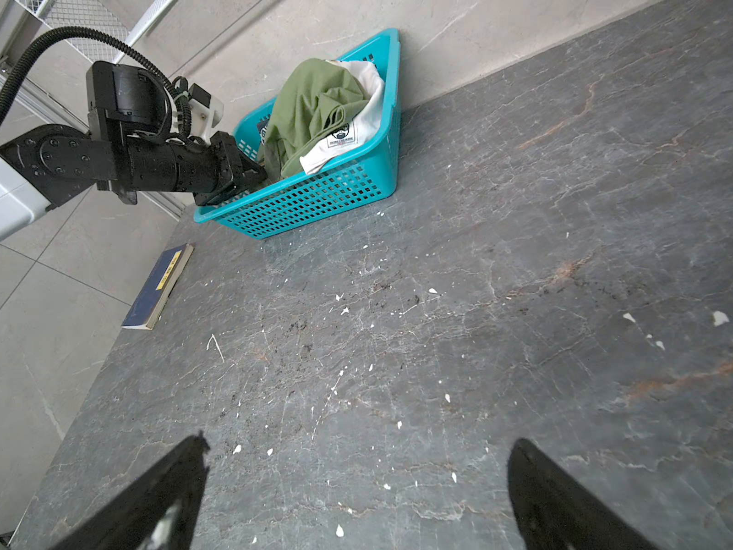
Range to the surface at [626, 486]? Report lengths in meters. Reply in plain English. In this image, the depth of the surface at [626, 486] is roughly 0.200 m.
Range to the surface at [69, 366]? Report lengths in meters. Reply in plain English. In this image, the depth of the surface at [69, 366] is roughly 0.635 m.
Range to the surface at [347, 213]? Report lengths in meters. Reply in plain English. In this image, the depth of the surface at [347, 213] is roughly 0.472 m.
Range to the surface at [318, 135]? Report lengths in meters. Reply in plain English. In this image, the depth of the surface at [318, 135] is roughly 0.359 m.
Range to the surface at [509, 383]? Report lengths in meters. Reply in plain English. In this image, the depth of the surface at [509, 383] is roughly 0.259 m.
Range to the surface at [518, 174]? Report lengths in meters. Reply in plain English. In this image, the depth of the surface at [518, 174] is roughly 0.357 m.
